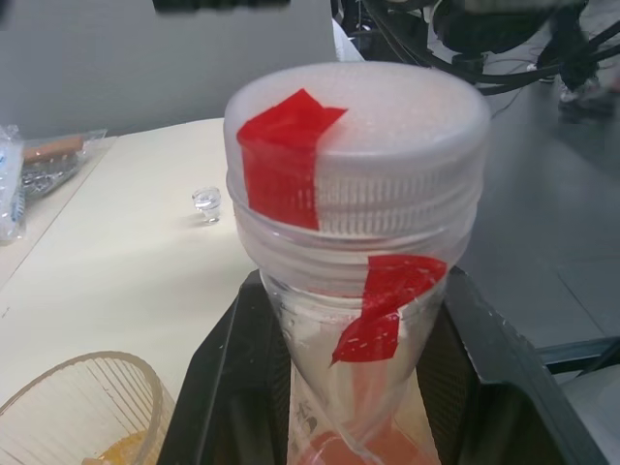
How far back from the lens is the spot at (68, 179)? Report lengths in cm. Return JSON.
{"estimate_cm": 52.3}
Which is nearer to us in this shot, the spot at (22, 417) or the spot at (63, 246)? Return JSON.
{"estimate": "spot at (22, 417)"}
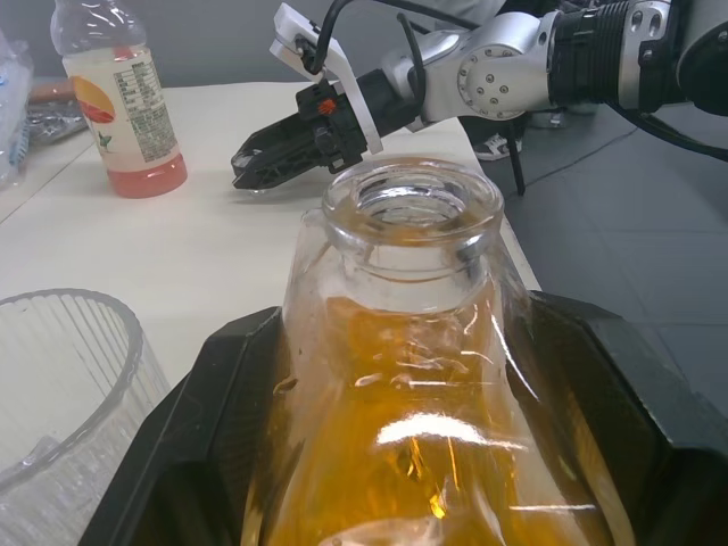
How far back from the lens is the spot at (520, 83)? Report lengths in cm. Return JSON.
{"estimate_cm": 29.4}
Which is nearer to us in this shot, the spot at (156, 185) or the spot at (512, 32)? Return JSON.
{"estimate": "spot at (512, 32)"}
